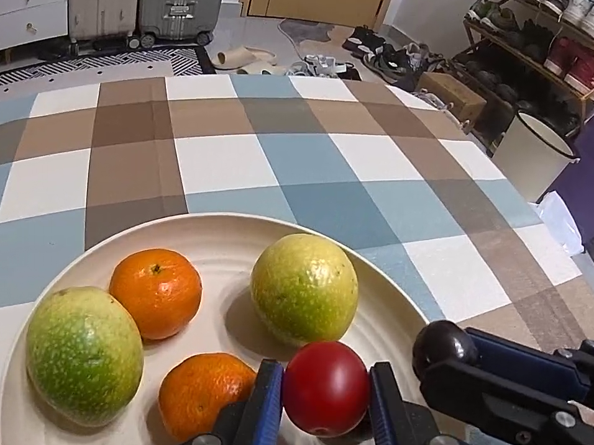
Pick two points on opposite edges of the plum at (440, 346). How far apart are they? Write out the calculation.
Real span: about 2.5 cm
Opposite edges: (412, 355), (472, 338)
Apparent span = sqrt((472 - 412)^2 + (355 - 338)^2) = 62 px
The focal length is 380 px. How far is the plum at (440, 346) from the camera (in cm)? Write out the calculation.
Distance from the camera = focal length * real span / apparent span = 380 * 2.5 / 62 = 15.3 cm
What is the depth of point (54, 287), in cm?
15.7
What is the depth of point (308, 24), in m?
2.332
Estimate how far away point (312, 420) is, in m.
0.126
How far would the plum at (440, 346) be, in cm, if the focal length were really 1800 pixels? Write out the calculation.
Distance from the camera = focal length * real span / apparent span = 1800 * 2.5 / 62 = 72.6 cm
